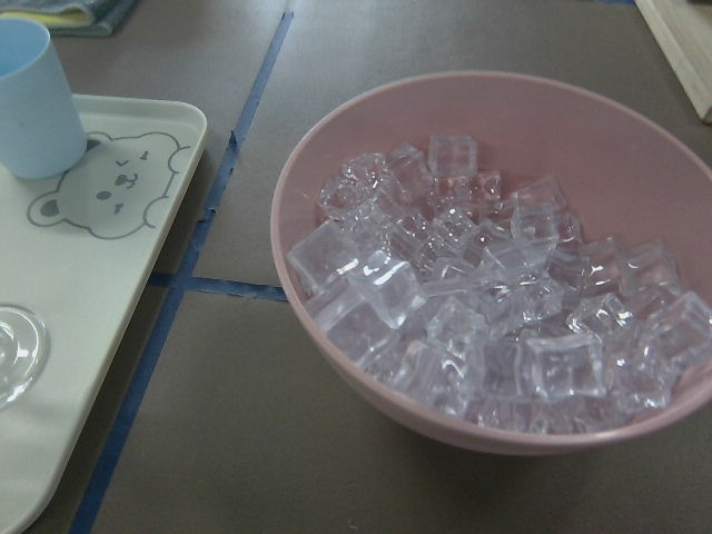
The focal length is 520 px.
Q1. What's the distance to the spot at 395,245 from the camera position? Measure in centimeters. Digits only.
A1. 25.8

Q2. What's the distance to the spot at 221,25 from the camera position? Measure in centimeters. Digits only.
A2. 49.2

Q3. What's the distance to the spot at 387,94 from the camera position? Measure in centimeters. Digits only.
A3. 27.4

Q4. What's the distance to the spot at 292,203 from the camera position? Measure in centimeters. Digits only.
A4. 23.9

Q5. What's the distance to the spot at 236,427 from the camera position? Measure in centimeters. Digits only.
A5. 26.5

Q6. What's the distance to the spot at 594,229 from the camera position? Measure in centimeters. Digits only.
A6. 28.9

